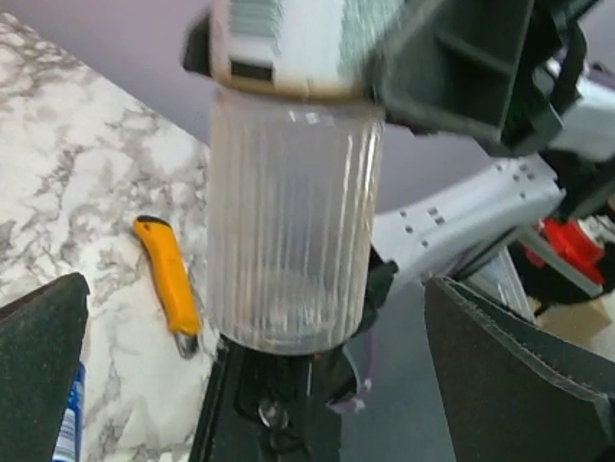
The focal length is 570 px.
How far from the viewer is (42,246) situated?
464 millimetres

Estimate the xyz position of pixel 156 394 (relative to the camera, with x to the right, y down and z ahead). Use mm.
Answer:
(-119, 129, 442)

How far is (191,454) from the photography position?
1.403ft

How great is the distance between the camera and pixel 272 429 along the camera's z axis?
0.49 metres

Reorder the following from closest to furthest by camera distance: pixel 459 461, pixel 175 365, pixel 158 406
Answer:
pixel 459 461, pixel 158 406, pixel 175 365

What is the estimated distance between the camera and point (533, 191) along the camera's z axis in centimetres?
51.6

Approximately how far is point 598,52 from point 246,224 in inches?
26.57

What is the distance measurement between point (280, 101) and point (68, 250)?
389 mm

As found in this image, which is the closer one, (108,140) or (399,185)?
(108,140)

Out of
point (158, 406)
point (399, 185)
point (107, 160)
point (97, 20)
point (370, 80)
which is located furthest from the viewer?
point (399, 185)

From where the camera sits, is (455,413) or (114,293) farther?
(114,293)

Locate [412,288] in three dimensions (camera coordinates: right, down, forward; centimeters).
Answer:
(14.9, 8.1, 82.3)

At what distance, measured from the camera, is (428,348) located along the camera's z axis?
743mm

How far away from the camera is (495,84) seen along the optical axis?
0.621ft

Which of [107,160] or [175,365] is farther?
[107,160]

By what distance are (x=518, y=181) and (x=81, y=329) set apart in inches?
18.06

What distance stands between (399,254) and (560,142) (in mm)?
154

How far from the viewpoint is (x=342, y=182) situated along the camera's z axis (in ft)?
0.53

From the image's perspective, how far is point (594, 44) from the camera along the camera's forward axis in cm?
68.2

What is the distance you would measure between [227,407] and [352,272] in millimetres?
341

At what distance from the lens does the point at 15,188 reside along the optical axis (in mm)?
485

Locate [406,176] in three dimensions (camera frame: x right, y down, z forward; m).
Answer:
(0.139, -0.077, 0.808)

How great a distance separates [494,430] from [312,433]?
0.44m
